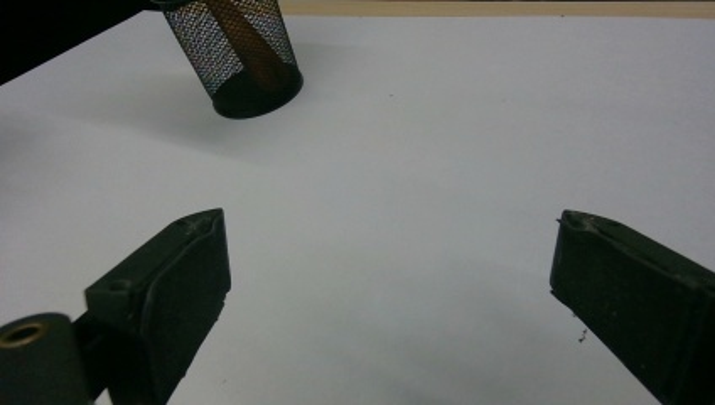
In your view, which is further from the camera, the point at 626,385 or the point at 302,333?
the point at 302,333

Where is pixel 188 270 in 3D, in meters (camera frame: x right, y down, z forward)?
(-0.033, 0.014, 0.072)

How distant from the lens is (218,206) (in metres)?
0.24

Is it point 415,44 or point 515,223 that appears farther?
point 415,44

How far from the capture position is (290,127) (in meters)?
0.28

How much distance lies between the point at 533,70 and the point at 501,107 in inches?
2.05

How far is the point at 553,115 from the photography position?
237mm

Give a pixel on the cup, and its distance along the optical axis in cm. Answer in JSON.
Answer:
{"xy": [238, 54], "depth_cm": 26.7}

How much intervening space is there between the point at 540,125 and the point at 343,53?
0.20m

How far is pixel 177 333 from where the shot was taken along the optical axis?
6.8 cm

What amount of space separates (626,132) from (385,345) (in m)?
0.19

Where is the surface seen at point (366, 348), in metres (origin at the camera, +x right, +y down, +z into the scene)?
(0.004, 0.064, 0.159)

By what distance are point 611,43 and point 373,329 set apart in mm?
283

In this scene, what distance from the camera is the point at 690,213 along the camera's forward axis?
173mm

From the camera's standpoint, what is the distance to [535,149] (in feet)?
0.72

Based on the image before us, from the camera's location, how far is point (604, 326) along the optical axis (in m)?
0.08

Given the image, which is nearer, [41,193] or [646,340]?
[646,340]

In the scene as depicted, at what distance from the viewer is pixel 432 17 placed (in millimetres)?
366
